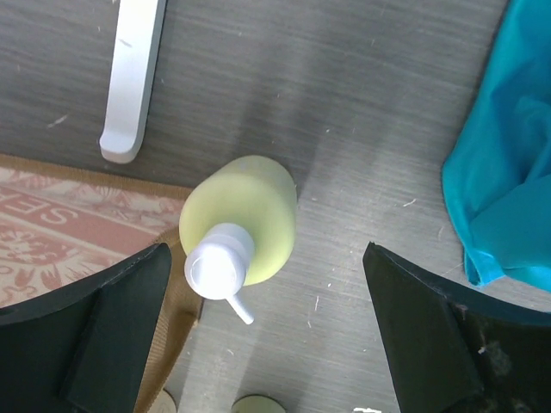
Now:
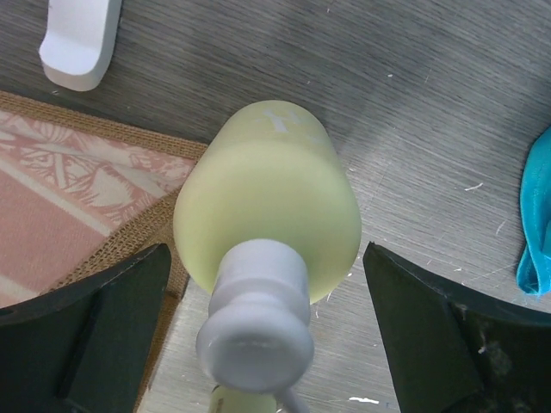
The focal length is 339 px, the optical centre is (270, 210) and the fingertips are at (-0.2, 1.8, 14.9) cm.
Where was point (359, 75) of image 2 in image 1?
[307, 133]
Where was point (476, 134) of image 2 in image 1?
[399, 163]
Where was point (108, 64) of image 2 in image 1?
[140, 144]
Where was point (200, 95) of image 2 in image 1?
[201, 159]
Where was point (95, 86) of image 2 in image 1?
[133, 158]
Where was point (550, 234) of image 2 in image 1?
[475, 232]
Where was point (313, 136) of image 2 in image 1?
[267, 171]
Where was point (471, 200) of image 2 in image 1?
[410, 213]
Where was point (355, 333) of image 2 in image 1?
[345, 339]
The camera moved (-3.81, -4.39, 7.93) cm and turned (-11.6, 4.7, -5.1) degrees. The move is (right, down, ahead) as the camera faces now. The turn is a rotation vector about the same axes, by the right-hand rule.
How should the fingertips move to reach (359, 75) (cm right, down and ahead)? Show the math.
Match in image 1: (307, 133)
Lens distortion: small
Without the rotation = (307, 133) rotated by (11.6, -4.7, 5.1) degrees = (291, 60)
Shift in x = 291 − 359 = -68 px
Pixels from centre = 291 − 270 = 21 px
Depth = (focal length × move right − pixels from centre × move ahead) ÷ shift = (339 × (-3.81) − 21 × 7.93) ÷ (-68) = (-1291.59 − 166.53) ÷ (-68) = -1458.12 ÷ (-68) = 21.4 cm
Right of the camera = (x − centre x) × depth ÷ focal length = (359 − 270) × 21.4 ÷ 339 = 5.6 cm
Down from the camera = (y − centre y) × depth ÷ focal length = (75 − 210) × 21.4 ÷ 339 = -8.5 cm
Offset = (right, down, depth) − fingertips = (5.6, -8.5, 21.4) − (-0.2, 1.8, 14.9) = (5.8, -10.3, 6.5) cm
Would the fingertips close on that exact spot? no
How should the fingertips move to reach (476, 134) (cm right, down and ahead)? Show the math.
Match in image 1: (399, 163)
Lens distortion: small
Without the rotation = (399, 163) rotated by (11.6, -4.7, 5.1) degrees = (380, 103)
Shift in x = 380 − 476 = -96 px
Pixels from centre = 380 − 270 = 110 px
Depth = (focal length × move right − pixels from centre × move ahead) ÷ shift = (339 × (-3.81) − 110 × 7.93) ÷ (-96) = (-1291.59 − 872.3) ÷ (-96) = -2163.89 ÷ (-96) = 22.5 cm
Right of the camera = (x − centre x) × depth ÷ focal length = (476 − 270) × 22.5 ÷ 339 = 13.7 cm
Down from the camera = (y − centre y) × depth ÷ focal length = (134 − 210) × 22.5 ÷ 339 = -5.0 cm
Offset = (right, down, depth) − fingertips = (13.7, -5.0, 22.5) − (-0.2, 1.8, 14.9) = (13.9, -6.8, 7.6) cm
Would the fingertips close on that exact spot? no
